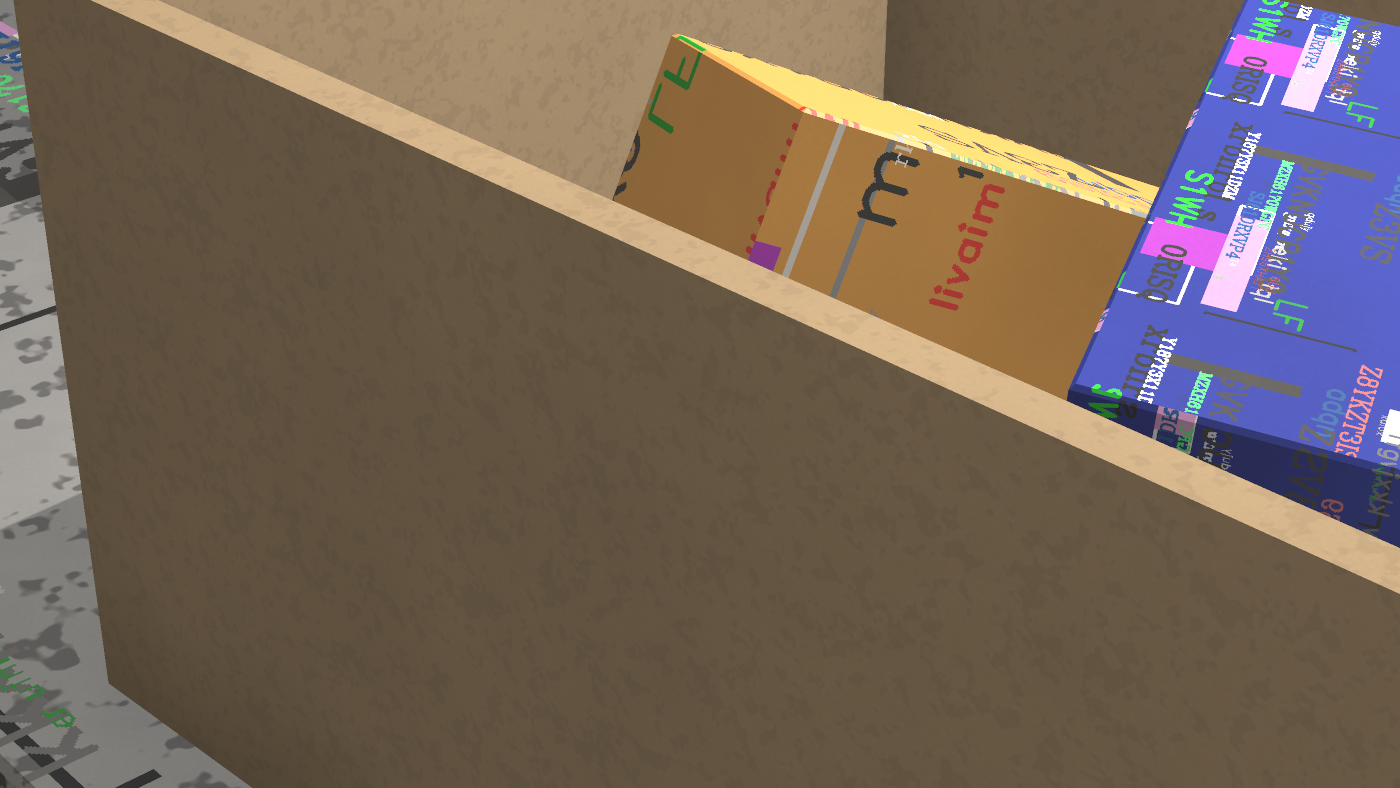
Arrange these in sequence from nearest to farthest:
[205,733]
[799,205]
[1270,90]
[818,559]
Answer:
1. [818,559]
2. [1270,90]
3. [799,205]
4. [205,733]

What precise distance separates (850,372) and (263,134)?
0.136 m

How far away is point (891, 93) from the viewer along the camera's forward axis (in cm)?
68.9

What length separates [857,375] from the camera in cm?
36.2

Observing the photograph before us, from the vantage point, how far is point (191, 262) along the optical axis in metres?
0.482

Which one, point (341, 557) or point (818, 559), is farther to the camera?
point (341, 557)

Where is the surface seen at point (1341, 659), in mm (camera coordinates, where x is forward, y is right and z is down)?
(318, 79, 33)

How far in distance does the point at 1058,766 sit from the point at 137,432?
234 mm

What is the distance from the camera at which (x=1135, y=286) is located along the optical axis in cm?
39.4

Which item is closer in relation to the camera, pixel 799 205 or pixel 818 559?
pixel 818 559

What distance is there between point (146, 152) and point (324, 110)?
0.061 meters

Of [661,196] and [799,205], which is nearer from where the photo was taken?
[799,205]

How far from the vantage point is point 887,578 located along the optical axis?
0.374 metres

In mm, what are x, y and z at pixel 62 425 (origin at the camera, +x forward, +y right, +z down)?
(672, -167, 8)

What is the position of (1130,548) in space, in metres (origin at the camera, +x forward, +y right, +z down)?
(0.337, 0.056, 0.020)

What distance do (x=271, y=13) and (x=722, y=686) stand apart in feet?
0.639

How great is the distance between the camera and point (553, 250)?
1.317ft

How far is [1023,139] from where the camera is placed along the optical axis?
662mm

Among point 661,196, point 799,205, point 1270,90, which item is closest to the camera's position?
point 1270,90

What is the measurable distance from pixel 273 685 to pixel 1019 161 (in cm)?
18.4

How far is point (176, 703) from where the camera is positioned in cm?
55.4

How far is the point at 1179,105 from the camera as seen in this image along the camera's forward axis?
2.043ft

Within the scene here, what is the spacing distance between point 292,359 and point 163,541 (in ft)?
0.266
